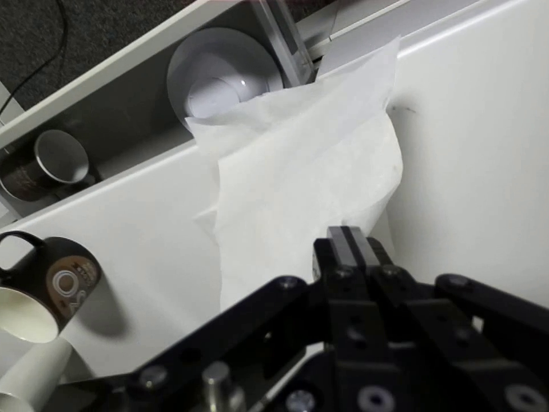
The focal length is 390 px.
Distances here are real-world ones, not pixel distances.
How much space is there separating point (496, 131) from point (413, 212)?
9.5 centimetres

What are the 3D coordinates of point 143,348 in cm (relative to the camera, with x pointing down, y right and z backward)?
(20.8, -19.2, -57.0)

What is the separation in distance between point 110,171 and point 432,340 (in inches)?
25.40

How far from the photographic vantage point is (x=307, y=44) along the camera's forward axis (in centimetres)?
57.6

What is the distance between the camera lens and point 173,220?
42.4cm

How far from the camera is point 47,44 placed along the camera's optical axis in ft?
4.277

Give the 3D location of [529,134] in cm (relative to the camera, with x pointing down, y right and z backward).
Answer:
(-5.6, 19.9, -30.9)

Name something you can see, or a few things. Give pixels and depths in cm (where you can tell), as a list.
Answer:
- white cup [34, 372]: 54.0 cm
- white bowl [223, 69]: 48.4 cm
- white paper towel [296, 183]
- dark mug [31, 171]: 57.5 cm
- open drawer [79, 86]: 42.6 cm
- black mug [62, 268]: 43.9 cm

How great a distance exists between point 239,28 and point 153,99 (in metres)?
0.167

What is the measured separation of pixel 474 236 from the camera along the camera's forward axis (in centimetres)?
36.8

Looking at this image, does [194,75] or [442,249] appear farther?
[194,75]

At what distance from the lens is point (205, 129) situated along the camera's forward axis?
353mm

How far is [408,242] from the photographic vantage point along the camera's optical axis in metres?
0.384

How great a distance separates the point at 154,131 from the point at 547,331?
0.575m

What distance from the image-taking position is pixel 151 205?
419mm

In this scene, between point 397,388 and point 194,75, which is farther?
point 194,75

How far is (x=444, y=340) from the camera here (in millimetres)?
89

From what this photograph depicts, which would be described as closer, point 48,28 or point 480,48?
point 480,48
